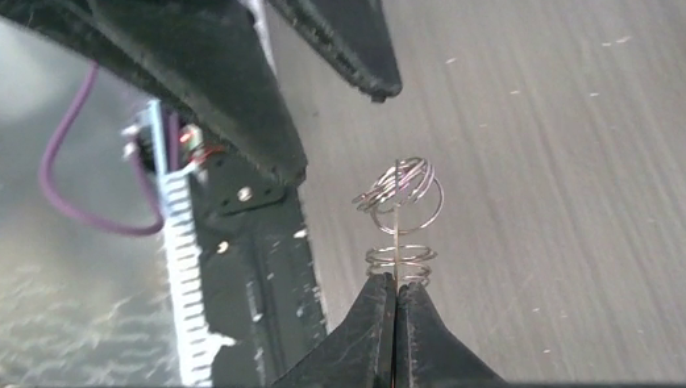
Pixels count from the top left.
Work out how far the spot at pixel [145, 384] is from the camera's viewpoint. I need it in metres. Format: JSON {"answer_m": 0.494}
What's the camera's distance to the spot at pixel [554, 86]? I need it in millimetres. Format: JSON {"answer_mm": 520}
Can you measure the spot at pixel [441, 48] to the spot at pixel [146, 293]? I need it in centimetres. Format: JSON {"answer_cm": 35.6}
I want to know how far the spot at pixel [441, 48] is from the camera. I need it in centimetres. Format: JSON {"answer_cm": 55.5}
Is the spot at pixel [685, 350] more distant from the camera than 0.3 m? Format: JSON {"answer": true}
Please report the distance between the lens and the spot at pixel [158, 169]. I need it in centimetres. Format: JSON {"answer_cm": 56.2}
